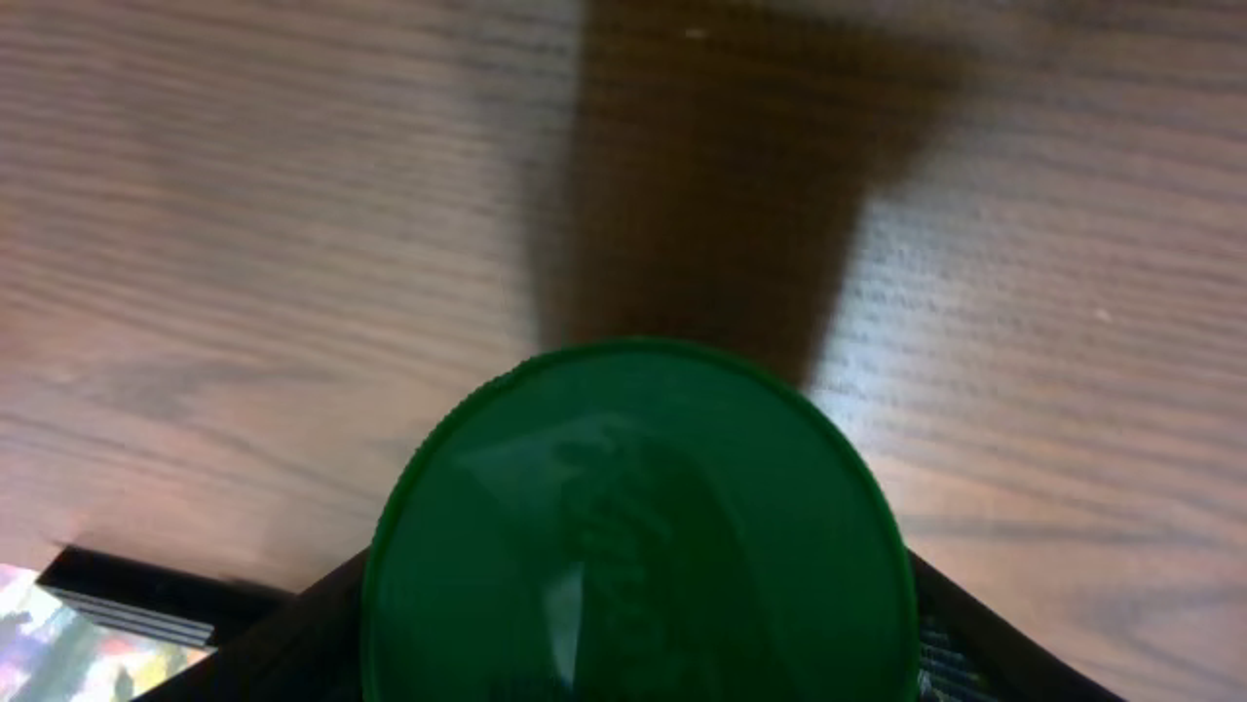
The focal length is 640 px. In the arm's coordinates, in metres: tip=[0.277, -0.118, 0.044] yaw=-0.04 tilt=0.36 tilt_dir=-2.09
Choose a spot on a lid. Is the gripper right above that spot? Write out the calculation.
Lid: pixel (638, 548)
Going straight down, the gripper lands at: (670, 329)
Offset right in the image ~ 0.003 m
Offset up in the image ~ 0.023 m (measured in the arm's xy plane; from this camera angle, the point appears below the landing spot)
Image right, in the arm's axes = (cos(yaw), sin(yaw)) = (cos(-0.04), sin(-0.04)) = (0.999, -0.040)
Image up, in the arm's axes = (-sin(yaw), cos(yaw)) = (0.040, 0.999)
Move = offset right * image right + offset up * image up = 0.003 * (0.999, -0.040) + 0.023 * (0.040, 0.999) = (0.004, 0.023) m
New position = tip + move = (0.277, -0.118) + (0.004, 0.023) = (0.281, -0.095) m
Distance to move = sqrt(0.004**2 + 0.023**2) = 0.023 m
Lined up (within 0.02 m)? 0.023 >= 0.02, so no
